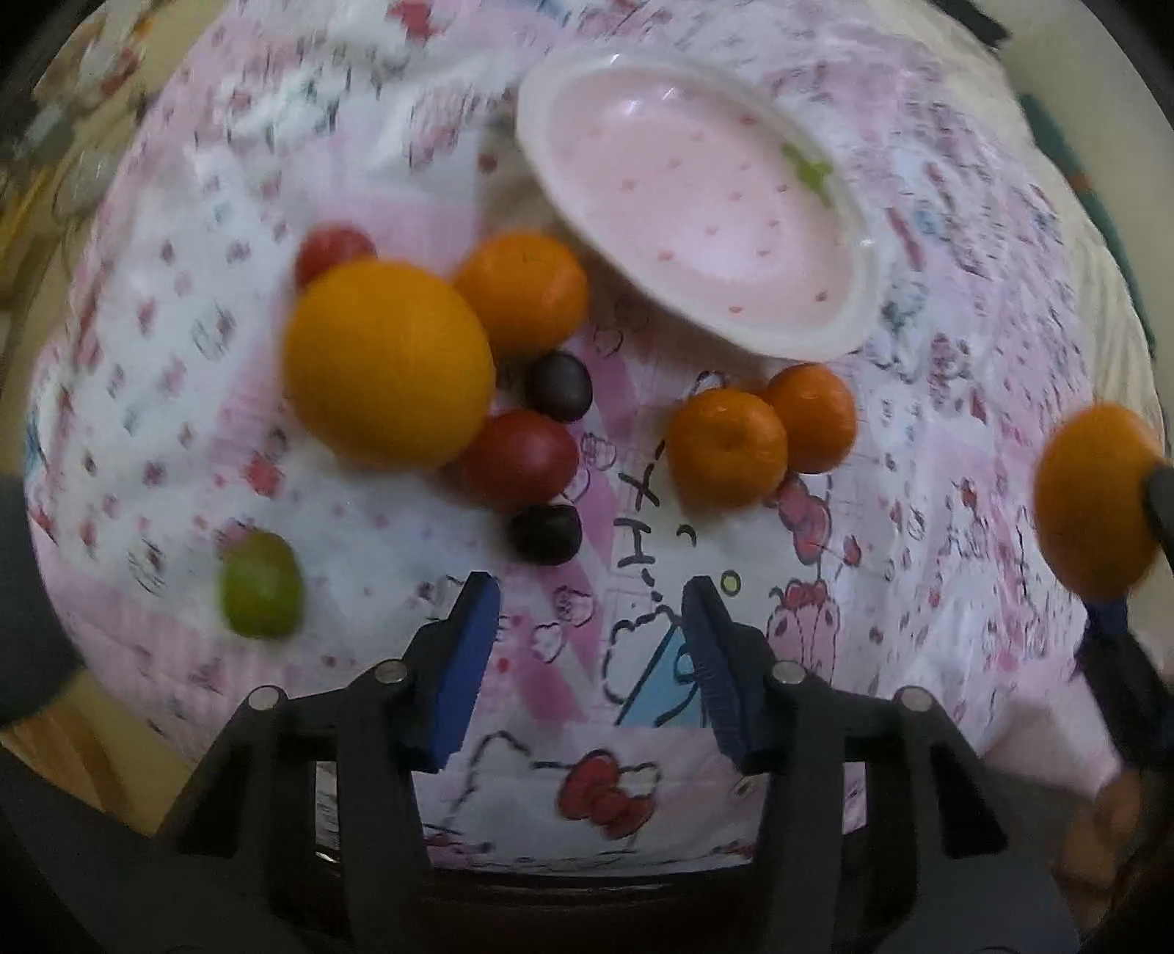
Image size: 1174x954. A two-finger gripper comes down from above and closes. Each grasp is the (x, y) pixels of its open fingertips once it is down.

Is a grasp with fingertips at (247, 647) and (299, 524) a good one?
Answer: Yes

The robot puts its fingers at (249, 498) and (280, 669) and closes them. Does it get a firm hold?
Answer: Yes

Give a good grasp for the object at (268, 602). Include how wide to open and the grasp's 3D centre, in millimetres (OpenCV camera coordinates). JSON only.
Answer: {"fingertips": [[242, 500], [305, 663]], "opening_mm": 53, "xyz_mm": [-96, 34, 108]}

